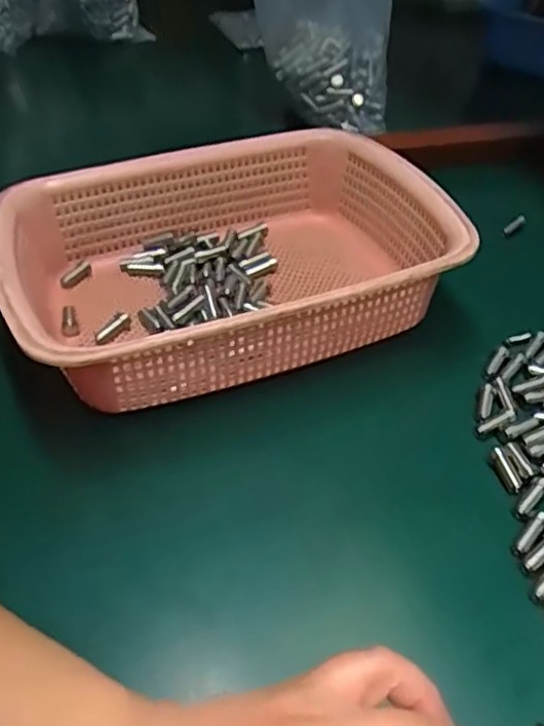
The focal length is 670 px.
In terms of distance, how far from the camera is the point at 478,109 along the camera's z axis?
0.876 meters

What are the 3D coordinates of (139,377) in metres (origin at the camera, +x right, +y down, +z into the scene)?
(-0.077, 0.008, 0.389)

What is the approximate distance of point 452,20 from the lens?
1.106m

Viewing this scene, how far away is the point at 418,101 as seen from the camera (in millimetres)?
1201

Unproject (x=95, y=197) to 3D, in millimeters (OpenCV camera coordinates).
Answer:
(-134, -126, 515)

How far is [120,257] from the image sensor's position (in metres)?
0.546

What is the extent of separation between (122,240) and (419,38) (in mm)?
779

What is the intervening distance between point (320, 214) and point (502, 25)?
475 mm

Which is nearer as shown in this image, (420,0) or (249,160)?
(249,160)

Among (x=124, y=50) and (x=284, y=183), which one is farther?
(x=124, y=50)

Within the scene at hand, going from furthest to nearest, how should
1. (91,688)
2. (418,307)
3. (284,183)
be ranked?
(284,183), (418,307), (91,688)

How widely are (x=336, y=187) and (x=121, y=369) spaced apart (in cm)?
28.3

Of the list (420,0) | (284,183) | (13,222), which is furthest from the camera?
(420,0)

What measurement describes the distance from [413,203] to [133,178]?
21.3cm

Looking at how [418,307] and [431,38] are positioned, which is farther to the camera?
[431,38]

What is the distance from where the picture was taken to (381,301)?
16.41 inches

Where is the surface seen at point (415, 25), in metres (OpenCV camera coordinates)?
(0.226, -0.532, 1.057)

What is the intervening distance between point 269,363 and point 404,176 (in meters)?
0.181

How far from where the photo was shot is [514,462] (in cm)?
37.8

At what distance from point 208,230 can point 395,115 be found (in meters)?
0.767

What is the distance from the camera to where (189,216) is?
0.556 meters

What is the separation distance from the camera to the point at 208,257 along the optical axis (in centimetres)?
53.5

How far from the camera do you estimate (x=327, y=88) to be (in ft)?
2.212
